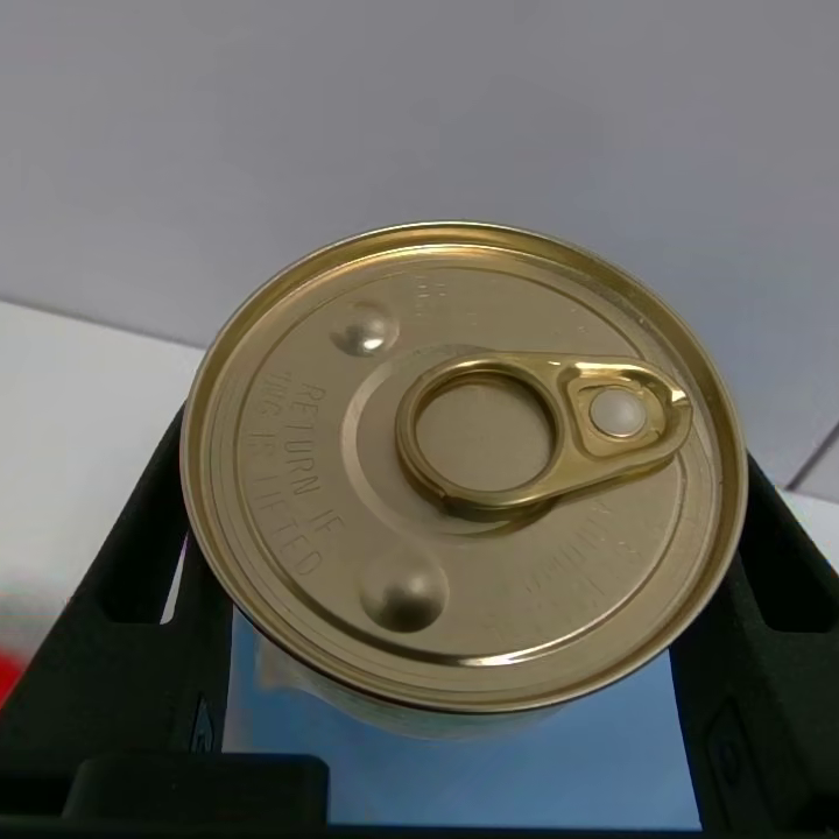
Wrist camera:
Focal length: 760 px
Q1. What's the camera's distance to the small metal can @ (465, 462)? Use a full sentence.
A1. The range from the camera to the small metal can @ (465, 462) is 8.6 centimeters.

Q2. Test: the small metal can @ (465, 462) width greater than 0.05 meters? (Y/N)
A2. Y

